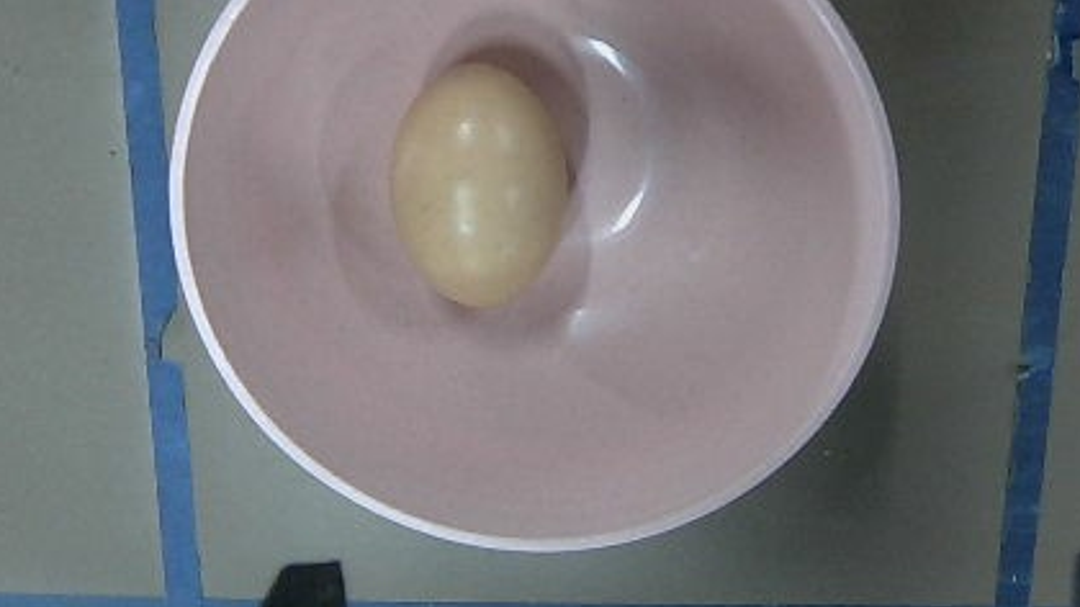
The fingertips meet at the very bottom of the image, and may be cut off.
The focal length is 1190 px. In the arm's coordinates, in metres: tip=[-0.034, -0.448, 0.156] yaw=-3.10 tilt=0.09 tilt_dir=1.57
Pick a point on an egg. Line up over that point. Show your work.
Egg: at (479, 165)
Where the gripper would land: (663, 272)
Gap right in the image ~ -0.043 m
Gap up in the image ~ 0.034 m
Image right, in the arm's axes = (cos(yaw), sin(yaw)) = (cos(-3.10), sin(-3.10)) = (-0.999, -0.042)
Image up, in the arm's axes = (-sin(yaw), cos(yaw)) = (0.042, -0.999)
Move = gap right * image right + gap up * image up = -0.043 * (-0.999, -0.042) + 0.034 * (0.042, -0.999) = (0.044, -0.032) m
New position = tip + move = (-0.034, -0.448) + (0.044, -0.032) = (0.010, -0.480) m
Distance to move = sqrt(0.044**2 + (-0.032)**2) = 0.054 m
Lined up to begin with (within 0.02 m)? 0.054 >= 0.02, so no
